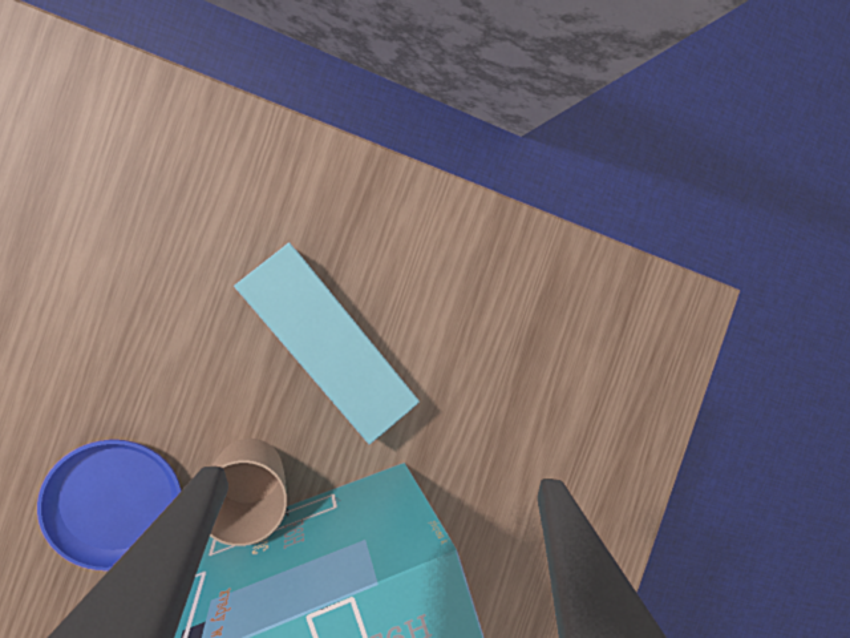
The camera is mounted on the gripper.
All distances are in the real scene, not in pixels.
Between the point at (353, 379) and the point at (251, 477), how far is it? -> 9 cm
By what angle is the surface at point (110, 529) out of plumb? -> 90°
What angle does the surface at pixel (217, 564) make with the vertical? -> 0°
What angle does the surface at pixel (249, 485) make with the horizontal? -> 0°
